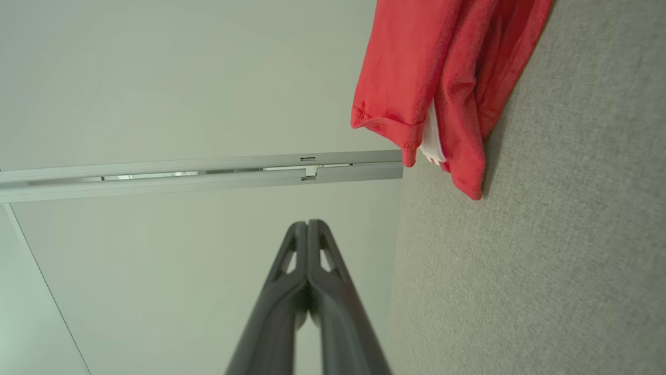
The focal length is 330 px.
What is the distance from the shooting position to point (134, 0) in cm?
46.4

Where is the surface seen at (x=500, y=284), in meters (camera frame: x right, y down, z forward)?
(0.096, 0.055, 0.194)

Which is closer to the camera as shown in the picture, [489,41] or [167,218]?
[489,41]

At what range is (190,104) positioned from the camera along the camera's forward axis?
0.52m

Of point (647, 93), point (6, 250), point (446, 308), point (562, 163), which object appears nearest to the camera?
point (647, 93)

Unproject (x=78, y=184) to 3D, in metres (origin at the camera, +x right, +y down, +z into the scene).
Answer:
(-0.459, -0.007, 0.538)

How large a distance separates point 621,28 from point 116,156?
2.042 feet

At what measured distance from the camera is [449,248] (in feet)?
0.81

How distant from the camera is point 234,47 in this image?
1.649 feet

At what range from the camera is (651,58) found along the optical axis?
0.11 metres

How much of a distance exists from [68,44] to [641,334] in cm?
67.2

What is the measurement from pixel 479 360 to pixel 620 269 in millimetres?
124

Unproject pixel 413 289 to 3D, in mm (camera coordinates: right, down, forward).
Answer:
(78, 99, 324)

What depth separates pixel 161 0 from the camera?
0.47 metres

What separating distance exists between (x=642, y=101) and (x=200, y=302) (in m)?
0.70

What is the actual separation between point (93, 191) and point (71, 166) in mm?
56

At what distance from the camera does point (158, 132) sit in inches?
20.56

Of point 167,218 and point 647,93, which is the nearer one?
point 647,93

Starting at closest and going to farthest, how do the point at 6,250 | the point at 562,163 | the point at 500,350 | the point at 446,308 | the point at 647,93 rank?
the point at 647,93 < the point at 562,163 < the point at 500,350 < the point at 446,308 < the point at 6,250

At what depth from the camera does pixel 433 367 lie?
290 mm

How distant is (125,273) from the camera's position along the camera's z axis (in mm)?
610

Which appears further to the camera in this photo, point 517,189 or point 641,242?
point 517,189

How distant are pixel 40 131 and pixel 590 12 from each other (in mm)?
692
